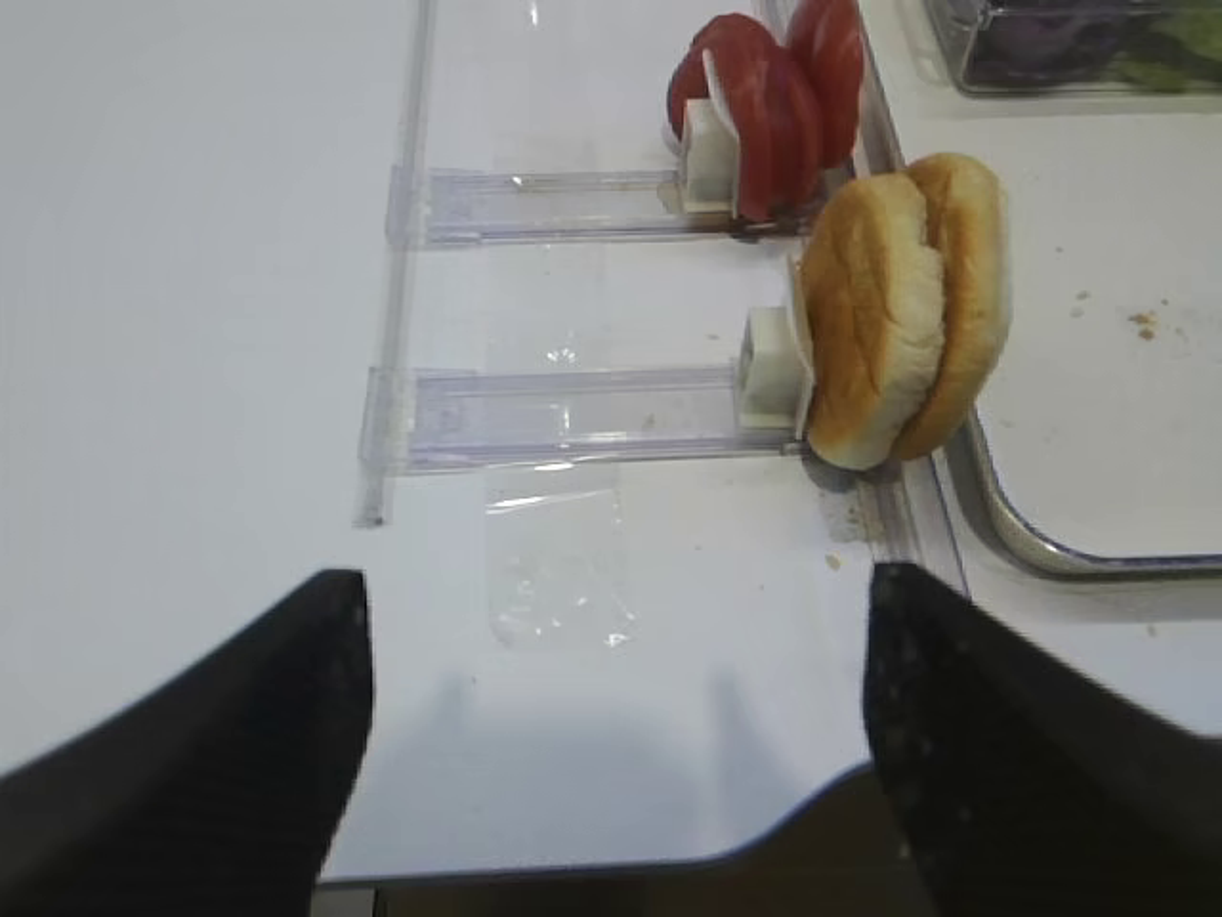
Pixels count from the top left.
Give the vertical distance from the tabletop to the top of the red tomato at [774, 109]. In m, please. Approx. 0.061 m
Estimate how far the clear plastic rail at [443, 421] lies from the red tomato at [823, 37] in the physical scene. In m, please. Approx. 0.193 m
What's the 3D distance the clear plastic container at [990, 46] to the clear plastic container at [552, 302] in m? Approx. 0.220 m
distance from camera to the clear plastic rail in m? Approx. 0.322 m
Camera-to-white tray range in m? Approx. 0.321 m
